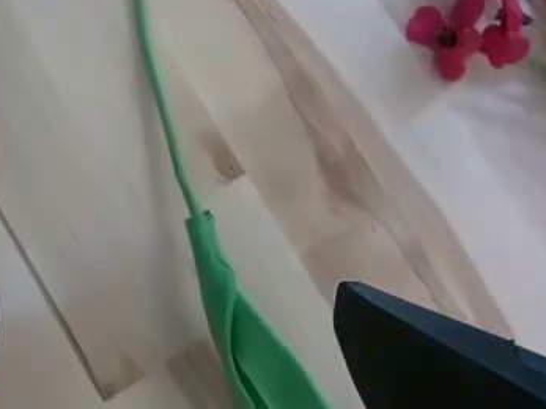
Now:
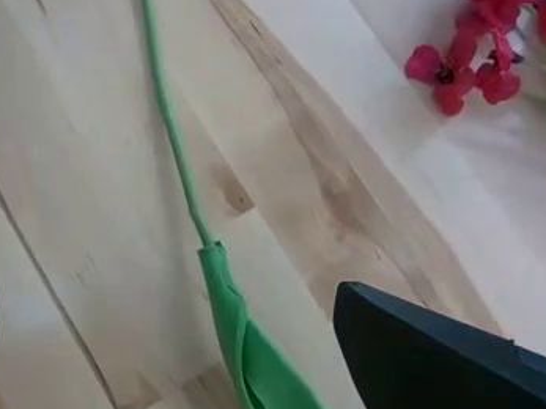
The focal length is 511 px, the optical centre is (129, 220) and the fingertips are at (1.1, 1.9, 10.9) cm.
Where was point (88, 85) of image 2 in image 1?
[69, 42]
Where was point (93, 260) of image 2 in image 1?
[73, 231]
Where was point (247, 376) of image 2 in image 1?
[236, 354]
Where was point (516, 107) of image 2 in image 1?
[519, 73]
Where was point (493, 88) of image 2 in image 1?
[499, 51]
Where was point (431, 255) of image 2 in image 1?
[428, 228]
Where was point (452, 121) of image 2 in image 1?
[453, 87]
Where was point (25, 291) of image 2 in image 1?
[0, 264]
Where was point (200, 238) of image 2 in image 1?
[187, 206]
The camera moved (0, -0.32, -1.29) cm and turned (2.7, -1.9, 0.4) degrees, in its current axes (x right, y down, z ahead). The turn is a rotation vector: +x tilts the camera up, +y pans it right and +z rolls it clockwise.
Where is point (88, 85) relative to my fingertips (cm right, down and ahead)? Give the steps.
Match in image 1: (69, 42)
Lens distortion: small
Corrected for the turn = (69, 42) rotated by (-2.7, 1.9, -0.4) degrees = (86, 69)
Disparity in y = 69 - 85 = -16 px
Pixels from centre = 69 - 220 = -151 px
Depth = (focal length × move down - pixels from centre × move ahead) / disparity = (511 × (-0.32) - (-151) × (-1.29)) / (-16) = (-163.52 - 194.79) / (-16) = -358.31 / (-16) = 22.4 cm
Right of the camera = (x - centre x) × depth / focal length = (88 - 129) × 22.4 / 511 = -1.8 cm
Down from the camera = (y - centre y) × depth / focal length = (85 - 220) × 22.4 / 511 = -5.9 cm
Offset = (right, down, depth) - fingertips = (-1.8, -5.9, 22.4) - (1.1, 1.9, 10.9) = (-2.9, -7.8, 11.5) cm
Between the fingers? no
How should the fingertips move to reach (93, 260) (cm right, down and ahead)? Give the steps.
Match in image 1: (73, 231)
Lens distortion: small
Corrected for the turn = (73, 231) rotated by (-2.7, 1.9, -0.4) degrees = (90, 255)
Disparity in y = 255 - 260 = -5 px, too small to triangulate
Depth ≈ 20.0 cm
Right of the camera = (x - centre x) × depth / focal length = (93 - 129) × 20.0 / 511 = -1.4 cm
Down from the camera = (y - centre y) × depth / focal length = (260 - 220) × 20.0 / 511 = 1.6 cm
Offset = (right, down, depth) - fingertips = (-1.4, 1.6, 20.0) - (1.1, 1.9, 10.9) = (-2.5, -0.3, 9.1) cm
Between the fingers? no
